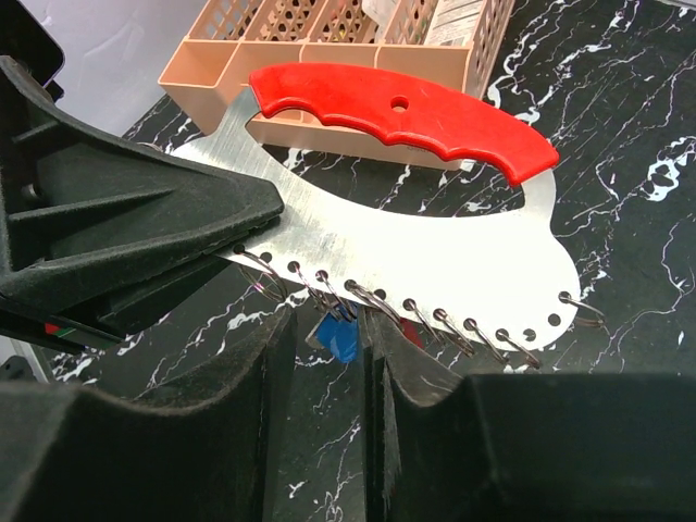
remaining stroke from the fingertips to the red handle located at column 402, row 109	62 mm
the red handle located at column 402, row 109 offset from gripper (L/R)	29 mm right
